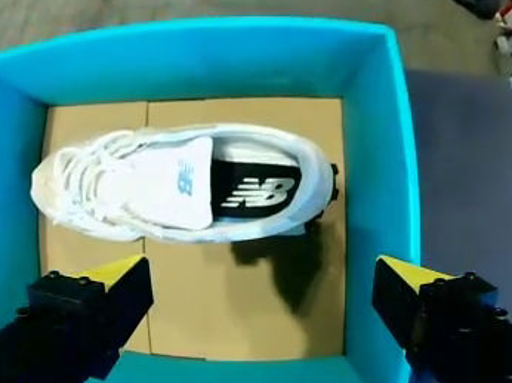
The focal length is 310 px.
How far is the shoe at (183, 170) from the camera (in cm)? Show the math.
True span ~ 8.2 cm
Opposite edges: (183, 127), (183, 241)
Span in the image = 241 - 127 = 114 px
Distance from the camera = focal length * true span / span in the image = 310 * 8.2 / 114 = 22.3 cm
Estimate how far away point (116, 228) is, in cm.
23.4
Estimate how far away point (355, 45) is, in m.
0.221
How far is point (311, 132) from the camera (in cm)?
32.3
